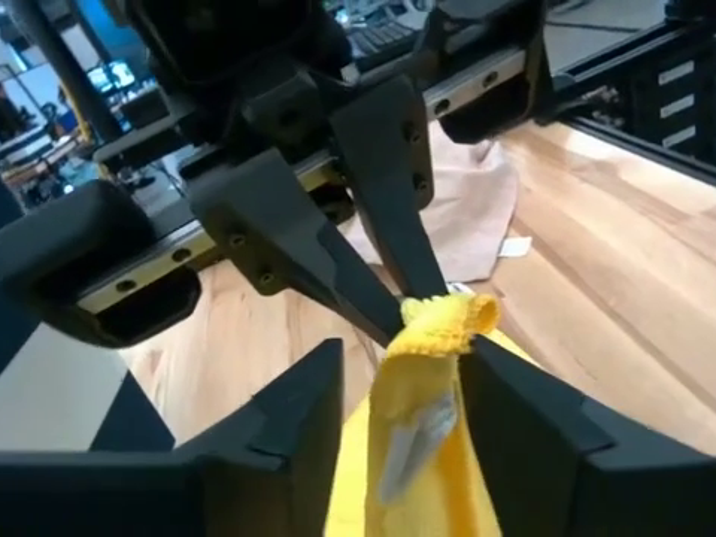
What's the as-the-crow-flies distance from the hanging cloth at pixel column 413, row 410 to the surface at column 707, row 178?
40.0 cm

How much farther from the viewer is the surface at column 707, row 178 than the hanging cloth at pixel column 413, row 410?
27.5 cm

The surface at column 334, row 260 or the surface at column 17, row 349: which one is farther away from the camera?
the surface at column 17, row 349

